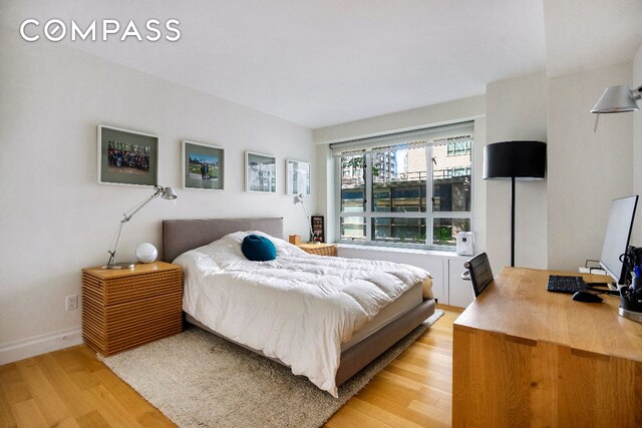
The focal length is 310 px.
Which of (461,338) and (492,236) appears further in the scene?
(492,236)

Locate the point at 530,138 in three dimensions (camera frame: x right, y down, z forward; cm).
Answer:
(216, -78, 318)

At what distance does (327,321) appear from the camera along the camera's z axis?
1.83 meters

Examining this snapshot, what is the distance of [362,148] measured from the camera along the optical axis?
16.3ft

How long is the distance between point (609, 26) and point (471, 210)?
237 cm

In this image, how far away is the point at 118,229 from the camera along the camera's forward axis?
2908 mm

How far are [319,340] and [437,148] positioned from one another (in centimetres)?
341

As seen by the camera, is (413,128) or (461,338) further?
(413,128)

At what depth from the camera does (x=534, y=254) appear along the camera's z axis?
124 inches

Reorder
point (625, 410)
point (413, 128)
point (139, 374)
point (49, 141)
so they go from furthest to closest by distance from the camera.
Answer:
1. point (413, 128)
2. point (49, 141)
3. point (139, 374)
4. point (625, 410)

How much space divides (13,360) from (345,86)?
381 cm

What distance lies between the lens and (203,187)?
3602mm

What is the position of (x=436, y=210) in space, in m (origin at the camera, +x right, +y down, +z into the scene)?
(1.63, -0.04, 4.32)

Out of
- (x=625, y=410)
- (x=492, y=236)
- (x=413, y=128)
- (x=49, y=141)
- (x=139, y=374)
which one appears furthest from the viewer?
(x=413, y=128)

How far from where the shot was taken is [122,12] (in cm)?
217

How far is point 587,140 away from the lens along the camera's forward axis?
7.76 ft

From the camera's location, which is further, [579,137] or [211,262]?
[211,262]

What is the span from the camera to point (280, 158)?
4613mm

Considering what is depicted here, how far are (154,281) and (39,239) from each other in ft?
3.04

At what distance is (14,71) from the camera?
7.75 feet

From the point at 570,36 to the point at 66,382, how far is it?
4.02m

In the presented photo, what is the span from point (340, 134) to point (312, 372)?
3.83 m

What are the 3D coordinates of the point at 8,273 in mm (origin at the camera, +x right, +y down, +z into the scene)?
(-2367, 448, 2328)
